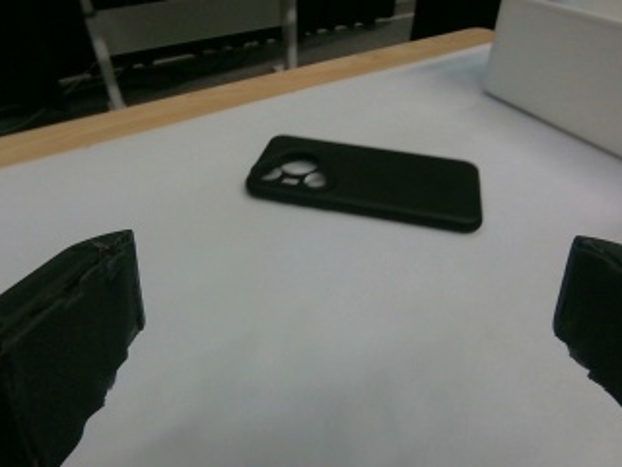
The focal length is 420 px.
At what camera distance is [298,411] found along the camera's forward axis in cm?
19.0

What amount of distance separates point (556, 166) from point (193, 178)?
0.287 metres

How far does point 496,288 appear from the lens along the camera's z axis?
0.244m

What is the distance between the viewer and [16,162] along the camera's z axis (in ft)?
1.178

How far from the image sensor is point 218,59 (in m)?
2.074

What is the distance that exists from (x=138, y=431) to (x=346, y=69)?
465 millimetres

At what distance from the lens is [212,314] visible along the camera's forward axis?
0.748ft

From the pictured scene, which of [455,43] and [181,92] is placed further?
[181,92]

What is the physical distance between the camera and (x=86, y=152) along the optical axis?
0.342m

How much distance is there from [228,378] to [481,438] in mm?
116

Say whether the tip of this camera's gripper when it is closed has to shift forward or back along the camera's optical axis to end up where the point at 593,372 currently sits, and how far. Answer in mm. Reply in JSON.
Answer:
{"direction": "back", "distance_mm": 32}

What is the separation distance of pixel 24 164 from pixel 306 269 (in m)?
0.247

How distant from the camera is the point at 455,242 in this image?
0.271 metres

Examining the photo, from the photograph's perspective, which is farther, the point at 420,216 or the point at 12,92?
the point at 12,92

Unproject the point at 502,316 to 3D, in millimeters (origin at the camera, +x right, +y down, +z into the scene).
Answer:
(104, 45, 230)

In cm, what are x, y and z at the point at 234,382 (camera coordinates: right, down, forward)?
(-3.6, 7.0, 19.9)

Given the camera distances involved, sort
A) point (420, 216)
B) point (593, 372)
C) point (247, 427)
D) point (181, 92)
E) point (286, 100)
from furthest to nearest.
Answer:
point (181, 92) > point (286, 100) > point (420, 216) > point (247, 427) > point (593, 372)

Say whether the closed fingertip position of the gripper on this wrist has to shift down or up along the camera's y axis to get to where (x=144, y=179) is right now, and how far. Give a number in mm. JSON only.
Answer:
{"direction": "up", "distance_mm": 48}

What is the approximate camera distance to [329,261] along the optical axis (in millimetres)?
257

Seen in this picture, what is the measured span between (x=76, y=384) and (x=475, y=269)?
0.232 meters

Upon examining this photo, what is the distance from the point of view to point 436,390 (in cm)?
19.8

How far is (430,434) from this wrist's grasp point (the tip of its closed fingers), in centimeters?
11.4

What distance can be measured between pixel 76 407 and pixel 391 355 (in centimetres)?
16.7

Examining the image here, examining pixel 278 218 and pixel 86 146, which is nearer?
pixel 278 218

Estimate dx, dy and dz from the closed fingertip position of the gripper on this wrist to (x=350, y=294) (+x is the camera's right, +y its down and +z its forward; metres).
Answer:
(0.013, 0.027, 0.126)

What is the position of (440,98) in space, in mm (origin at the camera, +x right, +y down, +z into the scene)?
(130, -136, 425)

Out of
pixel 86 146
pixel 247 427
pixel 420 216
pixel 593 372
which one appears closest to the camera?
pixel 593 372
